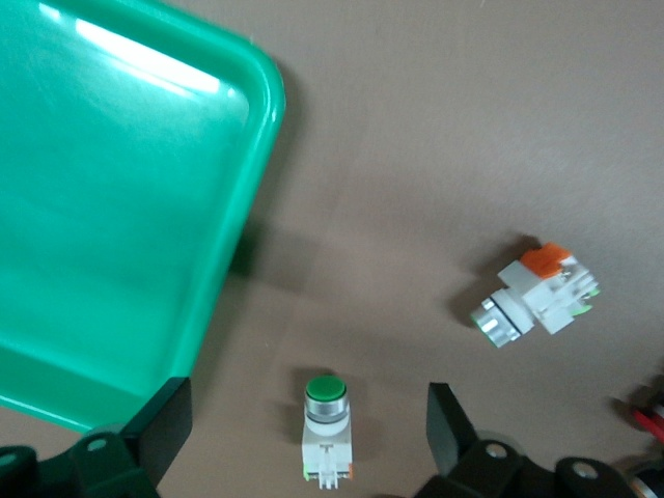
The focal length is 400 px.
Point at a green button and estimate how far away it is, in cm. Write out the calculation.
Location: (328, 388)
Opposite edges: (306, 389), (346, 389)
Span in pixels = 346 − 306 = 40 px
Actual span ≈ 2.4 cm
Distance from the camera = focal length × actual span / span in pixels = 400 × 2.4 / 40 = 24.0 cm
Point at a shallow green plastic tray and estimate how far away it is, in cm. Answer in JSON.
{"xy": [141, 113], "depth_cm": 22.0}
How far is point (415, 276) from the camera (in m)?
0.246
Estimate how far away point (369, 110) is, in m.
0.218
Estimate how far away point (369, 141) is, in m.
0.223
